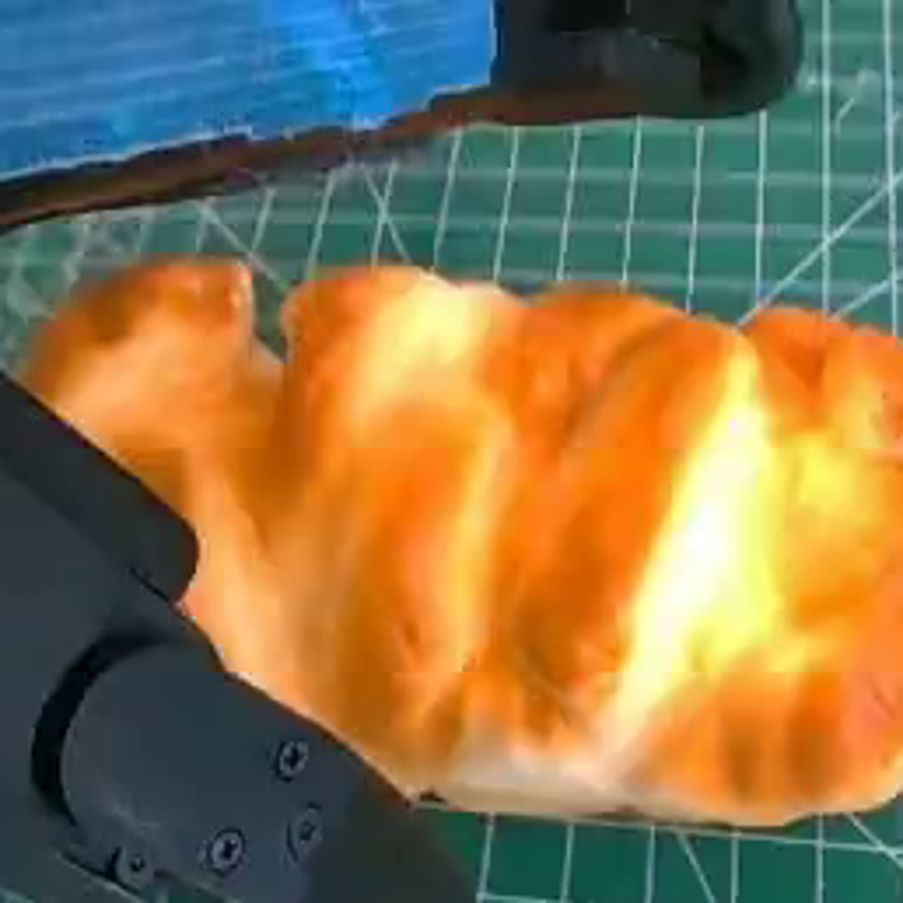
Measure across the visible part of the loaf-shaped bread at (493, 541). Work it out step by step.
Actual size ≈ 5.7 cm
Endpoints: (470, 810), (516, 294)
Size in pixels = √((516 − 470)² + (810 − 294)²) = 518 px
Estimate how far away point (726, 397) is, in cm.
14.3
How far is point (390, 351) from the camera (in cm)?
14.8
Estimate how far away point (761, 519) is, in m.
0.142
